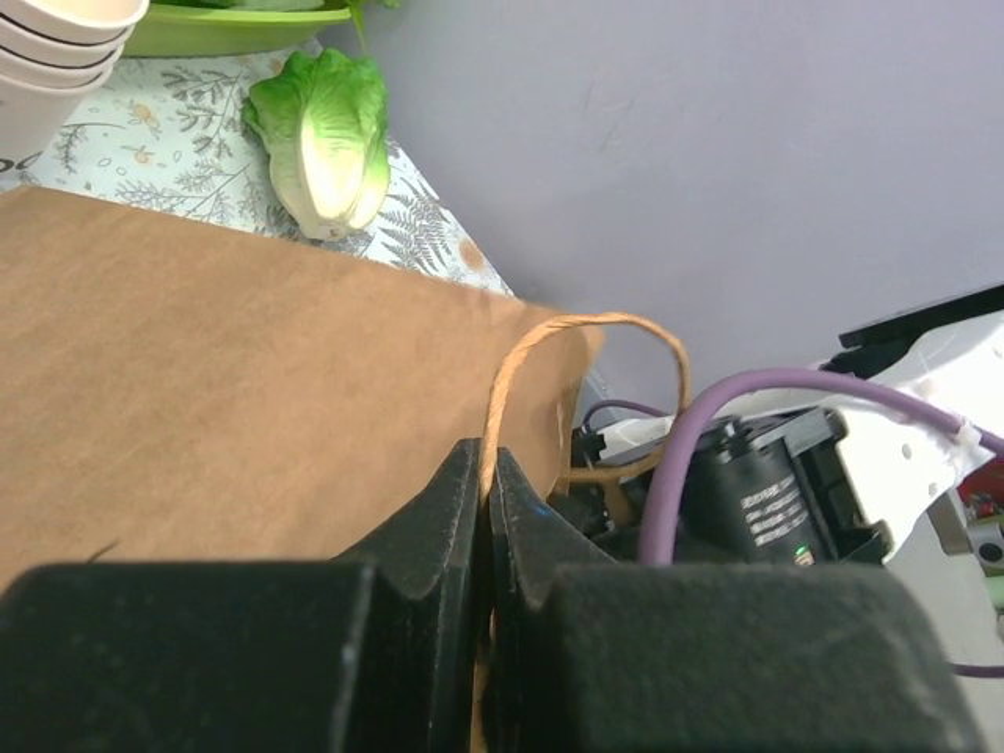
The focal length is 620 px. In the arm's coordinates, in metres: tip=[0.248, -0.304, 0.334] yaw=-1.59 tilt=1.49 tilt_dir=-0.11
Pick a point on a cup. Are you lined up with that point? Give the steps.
Cup: at (33, 110)
Going straight down, the gripper lands at: (61, 630)
Gap right in the picture: about -0.122 m
Gap up in the picture: about 0.227 m
Picture right, in the arm's axes = (cos(yaw), sin(yaw)) = (cos(-1.59), sin(-1.59)) = (-0.019, -1.000)
Picture up, in the arm's axes = (-sin(yaw), cos(yaw)) = (1.000, -0.019)
Move = gap right * picture right + gap up * picture up = -0.122 * (-0.019, -1.000) + 0.227 * (1.000, -0.019) = (0.229, 0.118) m
Goal = tip + move = (0.248, -0.304) + (0.229, 0.118) = (0.477, -0.186) m
Distance to move = sqrt(0.229^2 + 0.118^2) = 0.258 m
Lined up (within 0.02 m)? 0.258 >= 0.02, so no
